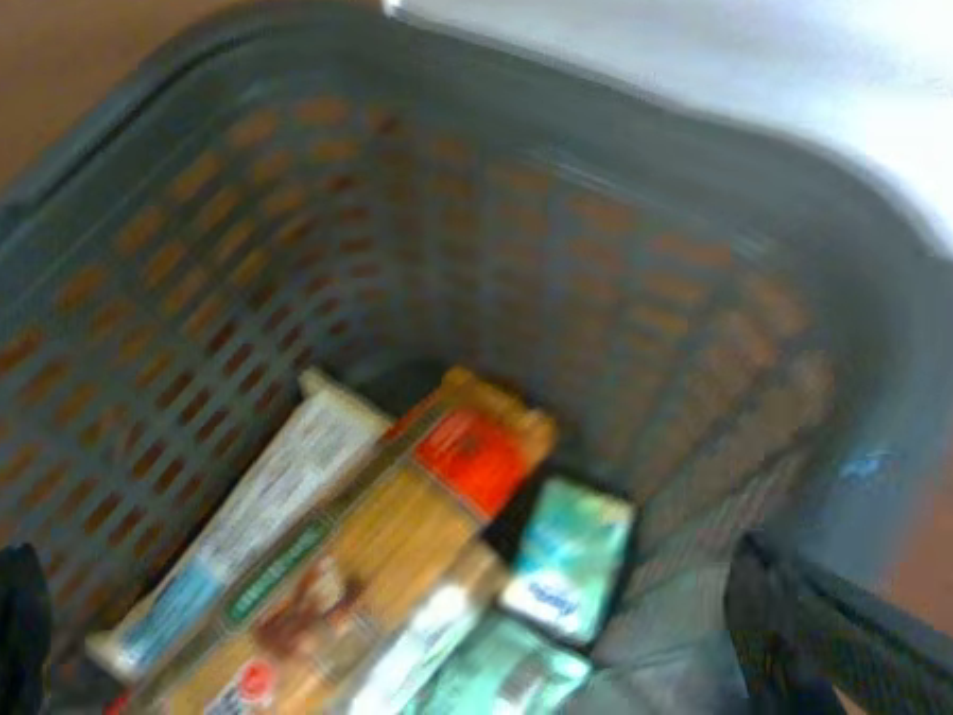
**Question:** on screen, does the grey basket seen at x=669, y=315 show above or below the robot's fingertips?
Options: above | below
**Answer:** above

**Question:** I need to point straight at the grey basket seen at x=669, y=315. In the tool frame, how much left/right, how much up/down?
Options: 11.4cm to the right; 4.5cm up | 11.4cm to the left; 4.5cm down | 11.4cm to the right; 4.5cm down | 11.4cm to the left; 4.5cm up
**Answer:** 11.4cm to the right; 4.5cm down

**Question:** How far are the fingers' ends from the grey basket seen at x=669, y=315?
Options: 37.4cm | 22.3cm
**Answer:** 22.3cm

